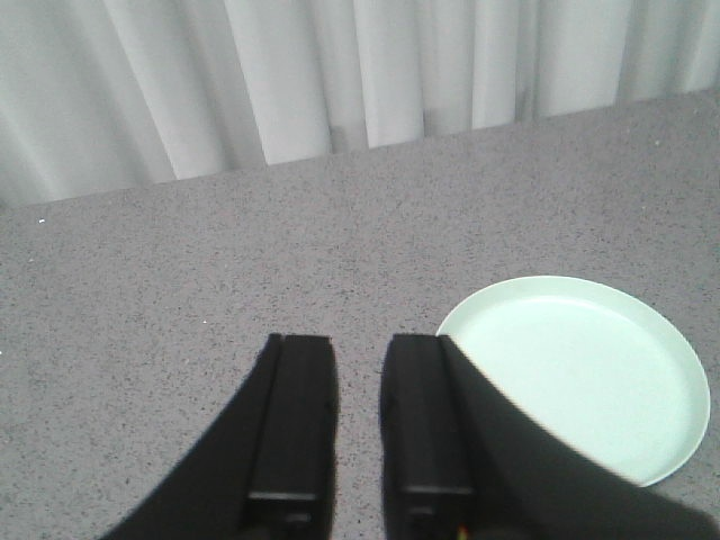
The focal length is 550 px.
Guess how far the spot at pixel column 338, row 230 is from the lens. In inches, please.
23.3 inches
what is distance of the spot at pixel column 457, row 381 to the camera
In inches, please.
3.7 inches
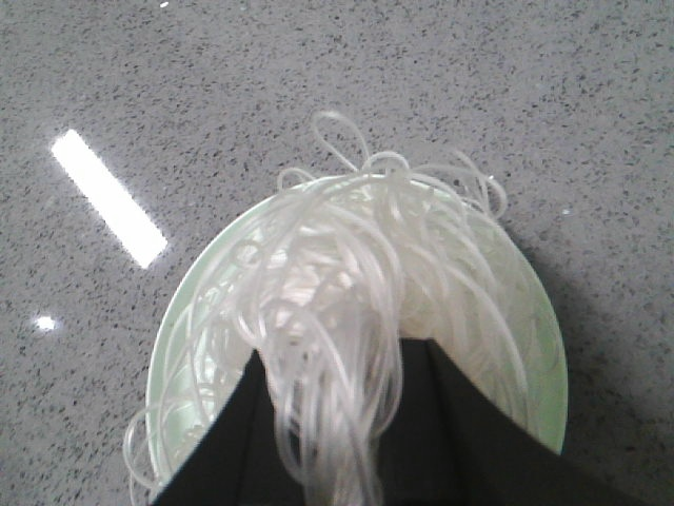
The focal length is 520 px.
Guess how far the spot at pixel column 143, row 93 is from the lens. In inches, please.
13.5 inches
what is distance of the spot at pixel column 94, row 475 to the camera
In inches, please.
10.2 inches
